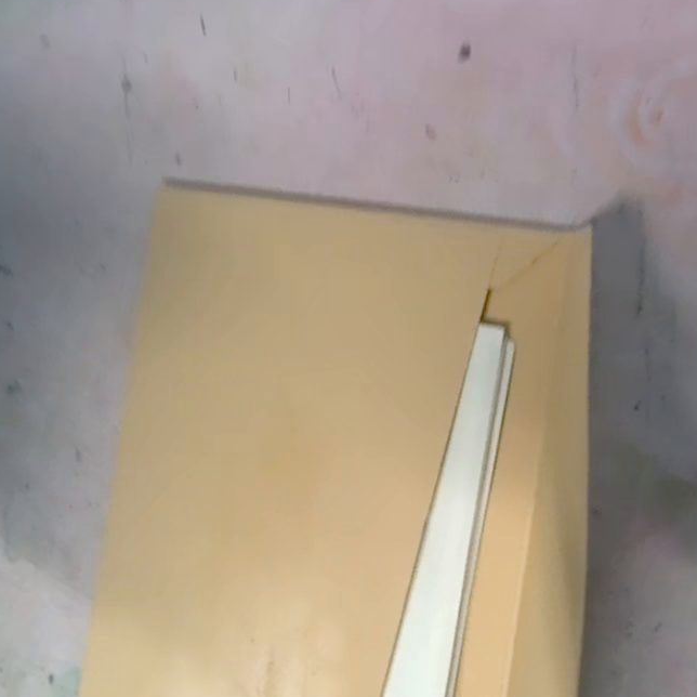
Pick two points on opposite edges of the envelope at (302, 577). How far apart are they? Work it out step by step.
Actual size ≈ 12.7 cm
Edge pixels: (98, 568), (585, 590)
Size in the image = sqrt((585 - 98)^2 + (590 - 568)^2) = 487 px
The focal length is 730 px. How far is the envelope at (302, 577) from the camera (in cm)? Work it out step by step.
Depth = focal length * actual size / size in the image = 730 * 12.7 / 487 = 19.0 cm
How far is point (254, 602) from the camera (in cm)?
18.3
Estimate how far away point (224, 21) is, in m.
0.198
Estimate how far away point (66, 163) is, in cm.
20.7
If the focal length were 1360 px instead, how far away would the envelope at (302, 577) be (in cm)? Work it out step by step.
Depth = focal length * actual size / size in the image = 1360 * 12.7 / 487 = 35.5 cm
